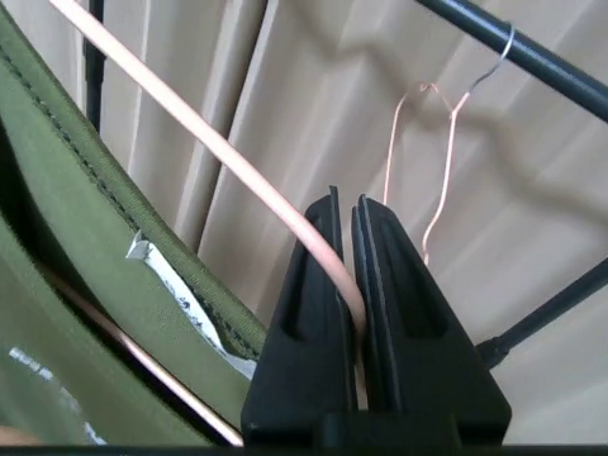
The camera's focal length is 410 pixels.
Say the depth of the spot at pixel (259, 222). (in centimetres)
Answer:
From the lens, the spot at pixel (259, 222) is about 89 cm away.
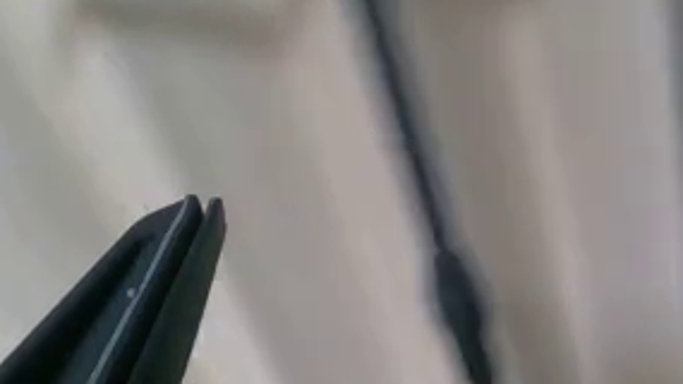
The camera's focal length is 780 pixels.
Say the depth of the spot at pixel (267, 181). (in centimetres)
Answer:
From the lens, the spot at pixel (267, 181) is about 65 cm away.
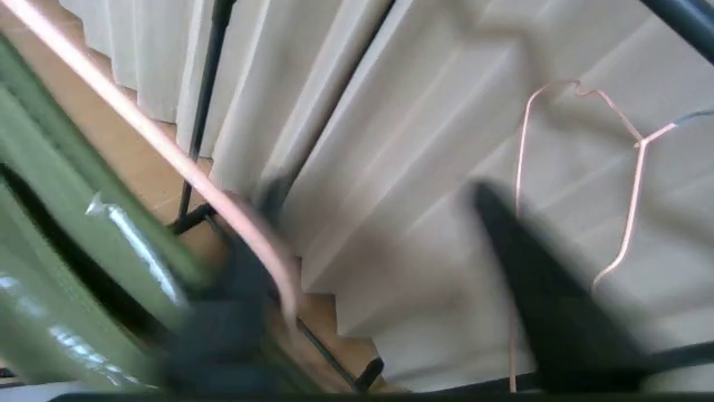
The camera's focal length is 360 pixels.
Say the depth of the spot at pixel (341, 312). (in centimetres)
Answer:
From the lens, the spot at pixel (341, 312) is about 111 cm away.
